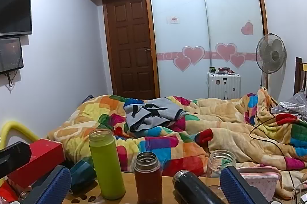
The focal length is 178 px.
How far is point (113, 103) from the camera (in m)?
1.299
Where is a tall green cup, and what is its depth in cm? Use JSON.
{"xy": [107, 164], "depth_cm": 38.7}
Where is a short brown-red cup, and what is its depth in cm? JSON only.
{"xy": [147, 178], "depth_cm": 36.3}
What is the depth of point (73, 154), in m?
0.760
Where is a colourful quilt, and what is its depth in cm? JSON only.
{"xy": [205, 135], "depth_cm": 76.5}
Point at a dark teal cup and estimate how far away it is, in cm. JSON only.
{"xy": [82, 174], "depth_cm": 44.8}
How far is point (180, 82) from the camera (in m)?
2.295
